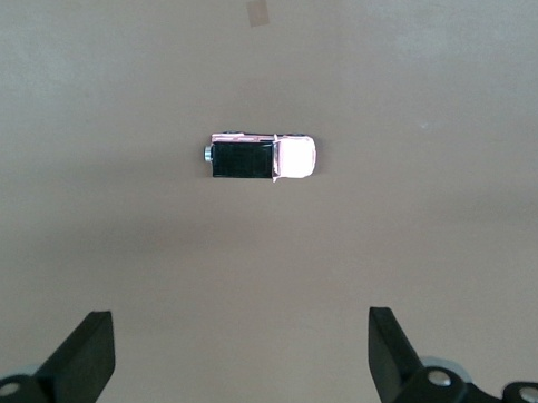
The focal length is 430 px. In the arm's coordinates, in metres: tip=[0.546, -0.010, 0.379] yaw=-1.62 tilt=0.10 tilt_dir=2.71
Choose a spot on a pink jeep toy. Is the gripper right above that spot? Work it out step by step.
Pink jeep toy: at (262, 157)
Where the gripper would land: (273, 156)
Offset right in the image ≈ -0.013 m
Offset up in the image ≈ -0.002 m
Image right, in the arm's axes = (cos(yaw), sin(yaw)) = (cos(-1.62), sin(-1.62)) = (-0.049, -0.999)
Image up, in the arm's axes = (-sin(yaw), cos(yaw)) = (0.999, -0.049)
Move = offset right · image right + offset up · image up = -0.013 · (-0.049, -0.999) + (-0.002) · (0.999, -0.049) = (-0.001, 0.013) m
New position = tip + move = (0.546, -0.010) + (-0.001, 0.013) = (0.545, 0.003) m
Distance to move = √((-0.001)² + 0.013²) = 0.013 m
Lined up (within 0.02 m)? 0.013 < 0.02, so yes
